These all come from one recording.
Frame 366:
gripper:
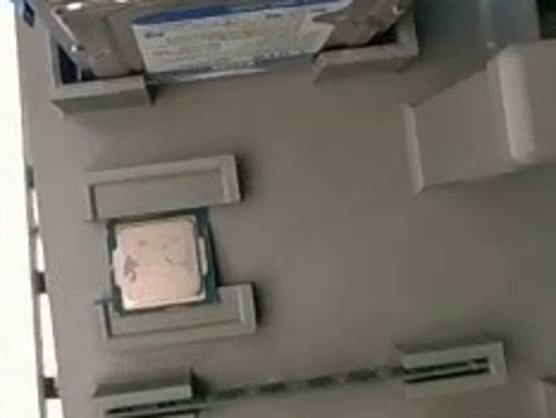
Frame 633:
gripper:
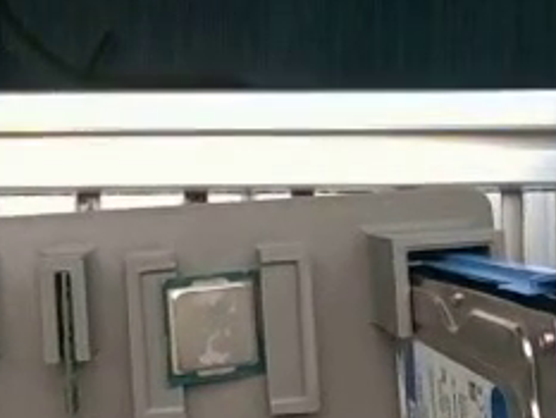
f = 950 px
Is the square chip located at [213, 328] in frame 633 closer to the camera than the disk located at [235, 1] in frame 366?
No.

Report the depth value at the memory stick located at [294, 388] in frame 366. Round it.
13 inches.

